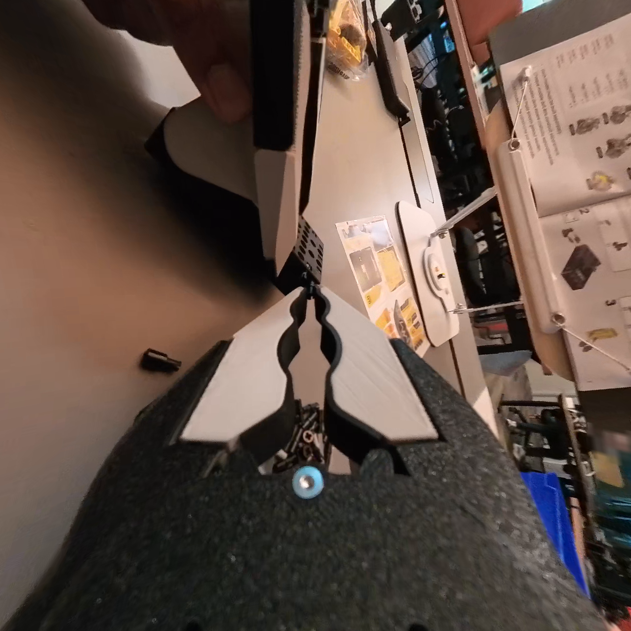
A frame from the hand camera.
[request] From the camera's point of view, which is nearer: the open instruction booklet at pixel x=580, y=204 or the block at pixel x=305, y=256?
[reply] The block
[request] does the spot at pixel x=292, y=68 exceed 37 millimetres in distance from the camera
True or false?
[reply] True
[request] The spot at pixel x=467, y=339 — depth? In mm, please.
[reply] 537 millimetres
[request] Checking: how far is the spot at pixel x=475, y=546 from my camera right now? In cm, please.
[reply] 4.4 centimetres
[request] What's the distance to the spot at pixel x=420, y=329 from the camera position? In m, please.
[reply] 0.368 metres
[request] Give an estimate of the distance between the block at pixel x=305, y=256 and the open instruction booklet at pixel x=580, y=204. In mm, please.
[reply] 309 millimetres
